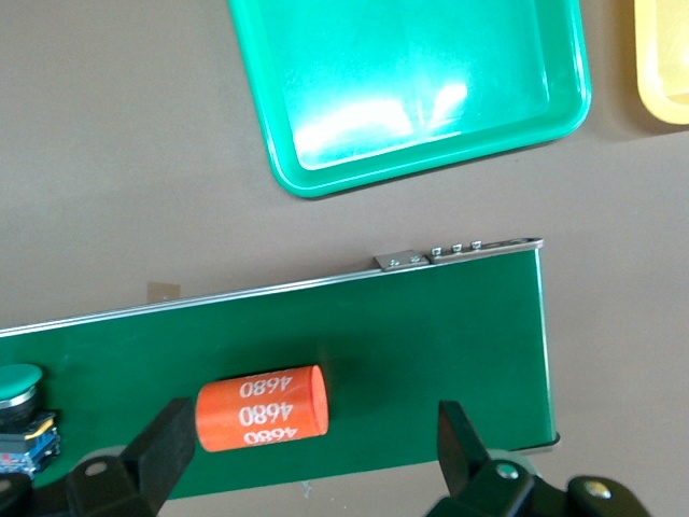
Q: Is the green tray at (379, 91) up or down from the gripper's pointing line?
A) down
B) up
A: B
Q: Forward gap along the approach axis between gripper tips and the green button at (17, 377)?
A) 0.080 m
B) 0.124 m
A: B
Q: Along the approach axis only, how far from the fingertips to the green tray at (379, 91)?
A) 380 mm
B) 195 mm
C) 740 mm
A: B
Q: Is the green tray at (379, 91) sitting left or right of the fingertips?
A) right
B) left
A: A
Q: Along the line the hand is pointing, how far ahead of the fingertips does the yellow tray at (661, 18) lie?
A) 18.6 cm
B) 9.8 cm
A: A
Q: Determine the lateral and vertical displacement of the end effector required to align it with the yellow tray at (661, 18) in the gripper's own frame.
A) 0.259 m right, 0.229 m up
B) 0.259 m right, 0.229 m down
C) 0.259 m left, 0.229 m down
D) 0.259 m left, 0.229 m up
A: A
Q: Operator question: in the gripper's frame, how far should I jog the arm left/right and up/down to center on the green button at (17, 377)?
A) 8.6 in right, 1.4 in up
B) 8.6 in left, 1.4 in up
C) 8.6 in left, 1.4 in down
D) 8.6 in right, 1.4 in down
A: C
